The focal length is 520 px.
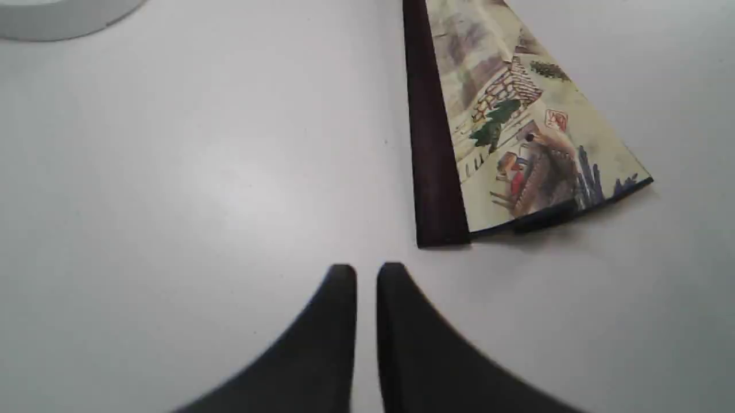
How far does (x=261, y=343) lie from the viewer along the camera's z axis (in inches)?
10.49

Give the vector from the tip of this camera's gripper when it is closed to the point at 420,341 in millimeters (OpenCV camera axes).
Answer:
(7, -4, -40)

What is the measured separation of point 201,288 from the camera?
0.899 feet

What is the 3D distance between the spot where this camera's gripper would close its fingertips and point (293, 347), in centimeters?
4.4

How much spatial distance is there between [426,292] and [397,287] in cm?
19.2

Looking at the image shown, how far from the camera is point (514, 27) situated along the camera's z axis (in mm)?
354

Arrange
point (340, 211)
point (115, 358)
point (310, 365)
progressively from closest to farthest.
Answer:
point (310, 365) → point (115, 358) → point (340, 211)

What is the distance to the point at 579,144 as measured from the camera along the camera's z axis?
12.68 inches

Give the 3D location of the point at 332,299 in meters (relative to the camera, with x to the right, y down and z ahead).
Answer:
(-0.005, 0.023, 0.097)

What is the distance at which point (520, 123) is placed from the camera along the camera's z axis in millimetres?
299

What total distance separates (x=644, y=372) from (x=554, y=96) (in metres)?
0.17

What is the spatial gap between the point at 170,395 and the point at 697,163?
1.120 ft

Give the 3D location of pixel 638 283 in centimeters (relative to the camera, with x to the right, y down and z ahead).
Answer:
(16.0, 6.2, 30.2)

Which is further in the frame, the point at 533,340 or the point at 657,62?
the point at 657,62

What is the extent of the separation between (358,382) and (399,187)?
0.11m

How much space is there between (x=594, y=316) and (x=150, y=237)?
24.9 centimetres

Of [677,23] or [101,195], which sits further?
[677,23]

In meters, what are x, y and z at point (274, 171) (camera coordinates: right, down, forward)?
(-0.051, -0.003, 0.304)

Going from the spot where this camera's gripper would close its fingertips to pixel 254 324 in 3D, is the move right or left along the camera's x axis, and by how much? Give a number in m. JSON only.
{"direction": "left", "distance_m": 0.057}

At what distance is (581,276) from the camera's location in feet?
0.98

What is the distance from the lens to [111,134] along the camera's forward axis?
302mm

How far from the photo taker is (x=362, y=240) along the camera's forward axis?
294 millimetres

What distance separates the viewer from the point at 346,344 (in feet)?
0.29

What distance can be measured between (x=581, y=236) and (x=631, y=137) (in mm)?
82

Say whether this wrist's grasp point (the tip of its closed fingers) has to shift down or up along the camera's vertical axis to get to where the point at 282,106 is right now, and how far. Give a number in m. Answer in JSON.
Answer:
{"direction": "up", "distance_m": 0.073}

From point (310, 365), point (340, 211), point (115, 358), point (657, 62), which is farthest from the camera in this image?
point (657, 62)

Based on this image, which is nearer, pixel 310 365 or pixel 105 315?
pixel 310 365
